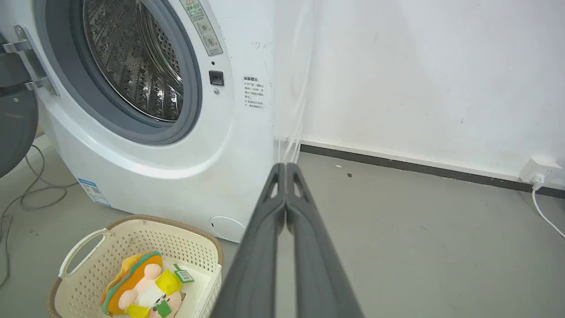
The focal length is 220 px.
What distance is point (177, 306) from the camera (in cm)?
48.4

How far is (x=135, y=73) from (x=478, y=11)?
0.976 m

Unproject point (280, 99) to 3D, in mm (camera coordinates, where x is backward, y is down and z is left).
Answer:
(-363, -97, 1)

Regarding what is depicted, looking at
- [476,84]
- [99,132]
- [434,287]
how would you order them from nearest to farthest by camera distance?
1. [99,132]
2. [434,287]
3. [476,84]

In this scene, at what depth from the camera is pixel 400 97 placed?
30.12 inches

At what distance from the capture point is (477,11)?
577mm

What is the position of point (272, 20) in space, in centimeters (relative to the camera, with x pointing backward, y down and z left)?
(-26.0, -16.7, 1.0)

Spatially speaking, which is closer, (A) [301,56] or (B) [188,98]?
(B) [188,98]

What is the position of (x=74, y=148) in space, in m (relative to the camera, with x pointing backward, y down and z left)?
(-0.540, -0.023, 0.531)

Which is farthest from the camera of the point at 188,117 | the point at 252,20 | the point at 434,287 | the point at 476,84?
the point at 476,84

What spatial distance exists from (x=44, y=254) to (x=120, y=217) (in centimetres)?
20.9

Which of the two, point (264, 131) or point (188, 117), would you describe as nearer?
point (264, 131)

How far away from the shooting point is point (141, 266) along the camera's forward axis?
0.489 meters

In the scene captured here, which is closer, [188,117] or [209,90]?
[209,90]

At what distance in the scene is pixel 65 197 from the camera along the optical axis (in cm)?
75.8

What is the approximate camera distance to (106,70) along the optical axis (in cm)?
51.8

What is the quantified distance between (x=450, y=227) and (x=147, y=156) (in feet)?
3.068

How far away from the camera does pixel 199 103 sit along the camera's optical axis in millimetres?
386

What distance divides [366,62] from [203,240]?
733 mm

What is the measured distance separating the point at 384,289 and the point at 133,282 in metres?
0.602

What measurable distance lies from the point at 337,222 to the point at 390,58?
22.37 inches

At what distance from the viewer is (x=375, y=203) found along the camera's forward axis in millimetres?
779

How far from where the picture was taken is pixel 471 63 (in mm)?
652
